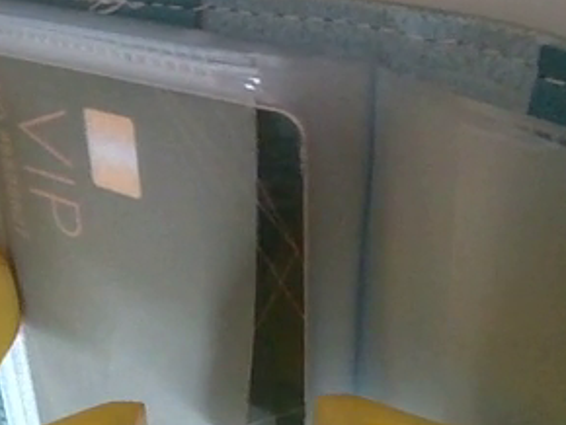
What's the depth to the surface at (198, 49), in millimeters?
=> ~86mm.
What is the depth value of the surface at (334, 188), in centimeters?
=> ~8.6cm.
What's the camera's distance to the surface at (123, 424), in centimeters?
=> ~8.2cm.
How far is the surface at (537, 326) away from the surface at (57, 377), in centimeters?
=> ~8.1cm.
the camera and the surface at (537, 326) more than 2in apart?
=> Yes.
